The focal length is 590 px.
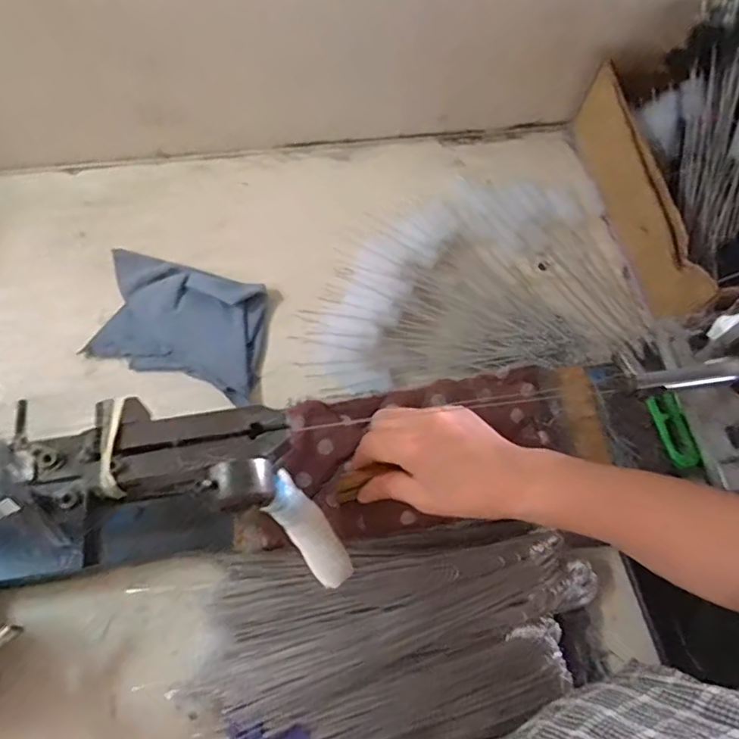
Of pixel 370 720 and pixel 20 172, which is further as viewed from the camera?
pixel 20 172

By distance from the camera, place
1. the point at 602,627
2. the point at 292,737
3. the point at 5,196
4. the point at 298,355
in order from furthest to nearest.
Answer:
the point at 5,196, the point at 298,355, the point at 602,627, the point at 292,737

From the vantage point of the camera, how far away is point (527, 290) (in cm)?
58.7

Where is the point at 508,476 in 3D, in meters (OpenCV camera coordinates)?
(0.088, 0.068, 0.372)

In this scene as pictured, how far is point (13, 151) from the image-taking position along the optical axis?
59.0 centimetres

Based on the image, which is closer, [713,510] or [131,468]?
[131,468]

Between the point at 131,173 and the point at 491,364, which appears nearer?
the point at 491,364

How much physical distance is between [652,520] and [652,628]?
5.62 inches

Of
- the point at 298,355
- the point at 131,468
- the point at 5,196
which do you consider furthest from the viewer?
the point at 5,196

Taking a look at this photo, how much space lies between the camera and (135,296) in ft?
1.778

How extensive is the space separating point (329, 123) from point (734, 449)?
19.93 inches

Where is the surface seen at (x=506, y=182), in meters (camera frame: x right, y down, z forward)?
(0.143, -0.196, 0.617)

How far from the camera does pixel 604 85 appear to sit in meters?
0.582

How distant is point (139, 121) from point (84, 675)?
19.66 inches

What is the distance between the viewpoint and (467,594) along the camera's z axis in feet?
1.429

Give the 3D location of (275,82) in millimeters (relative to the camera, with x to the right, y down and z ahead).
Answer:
(-97, -298, 613)

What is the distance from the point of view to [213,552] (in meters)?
0.453

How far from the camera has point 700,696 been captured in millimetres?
289

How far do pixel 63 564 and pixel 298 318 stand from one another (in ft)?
0.872

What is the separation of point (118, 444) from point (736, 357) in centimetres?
40.8

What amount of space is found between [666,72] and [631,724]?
587mm

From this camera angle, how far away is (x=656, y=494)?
37.5 centimetres

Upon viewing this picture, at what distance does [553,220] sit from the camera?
2.017 ft
